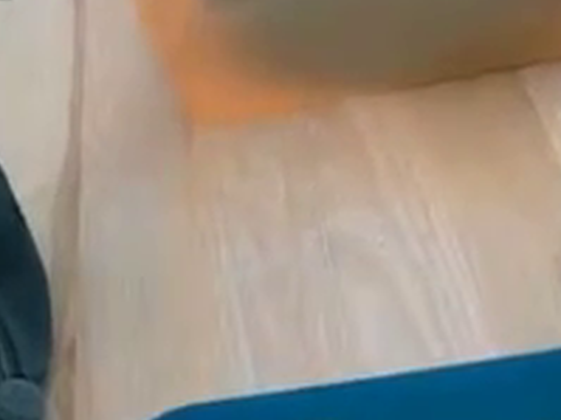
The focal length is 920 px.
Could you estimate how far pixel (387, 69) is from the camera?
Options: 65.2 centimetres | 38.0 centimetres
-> 38.0 centimetres
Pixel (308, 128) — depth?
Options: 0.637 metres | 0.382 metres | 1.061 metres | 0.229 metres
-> 0.382 metres
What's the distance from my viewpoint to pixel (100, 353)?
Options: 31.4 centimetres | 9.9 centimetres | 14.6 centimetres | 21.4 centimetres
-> 31.4 centimetres
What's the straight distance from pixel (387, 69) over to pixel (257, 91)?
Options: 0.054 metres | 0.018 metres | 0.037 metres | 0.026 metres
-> 0.054 metres
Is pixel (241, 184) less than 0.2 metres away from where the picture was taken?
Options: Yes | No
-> No
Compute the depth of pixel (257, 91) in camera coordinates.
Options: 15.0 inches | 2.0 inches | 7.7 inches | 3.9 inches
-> 15.0 inches
